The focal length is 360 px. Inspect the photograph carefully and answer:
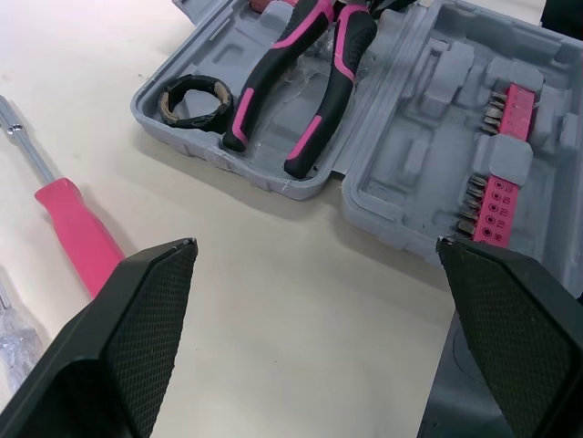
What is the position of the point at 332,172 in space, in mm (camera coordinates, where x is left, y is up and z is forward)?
(-26, 29, 216)

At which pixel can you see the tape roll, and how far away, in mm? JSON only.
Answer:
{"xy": [217, 92], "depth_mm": 225}

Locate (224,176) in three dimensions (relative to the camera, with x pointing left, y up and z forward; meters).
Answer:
(0.038, 0.026, 0.219)

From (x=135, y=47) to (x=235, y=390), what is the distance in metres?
0.246

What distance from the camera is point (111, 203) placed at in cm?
21.0

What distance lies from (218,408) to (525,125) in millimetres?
238

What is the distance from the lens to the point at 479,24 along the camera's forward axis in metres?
0.258

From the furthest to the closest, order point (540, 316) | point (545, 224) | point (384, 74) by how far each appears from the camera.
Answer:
point (384, 74), point (545, 224), point (540, 316)

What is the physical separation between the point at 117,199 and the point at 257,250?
0.088 metres

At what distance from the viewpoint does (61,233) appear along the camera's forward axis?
188 millimetres

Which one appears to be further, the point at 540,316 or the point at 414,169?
the point at 414,169

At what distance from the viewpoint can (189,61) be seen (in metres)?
0.235

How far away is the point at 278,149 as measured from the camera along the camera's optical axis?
0.718 feet

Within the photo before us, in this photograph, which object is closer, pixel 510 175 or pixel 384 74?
pixel 510 175

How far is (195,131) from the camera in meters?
0.212

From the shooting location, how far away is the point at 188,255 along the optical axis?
9.5 centimetres

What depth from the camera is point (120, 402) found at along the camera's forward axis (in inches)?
2.39

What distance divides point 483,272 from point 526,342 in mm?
18
